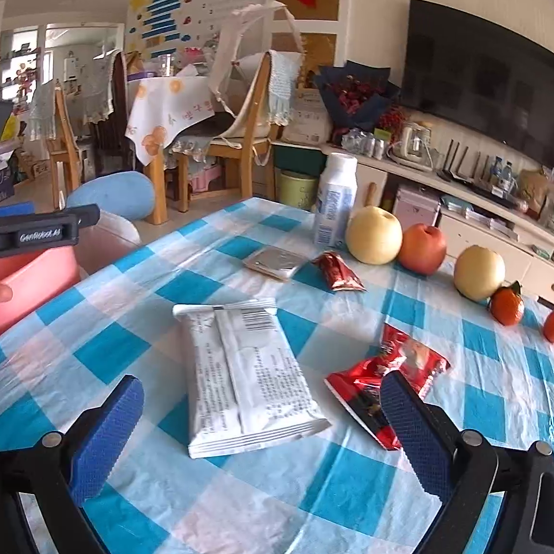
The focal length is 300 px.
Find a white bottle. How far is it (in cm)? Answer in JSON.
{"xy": [335, 201], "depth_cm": 38.2}
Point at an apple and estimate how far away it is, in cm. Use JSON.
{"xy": [424, 248], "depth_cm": 35.9}
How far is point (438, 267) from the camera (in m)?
0.373
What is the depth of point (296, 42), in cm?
121.0
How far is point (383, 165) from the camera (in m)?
1.194
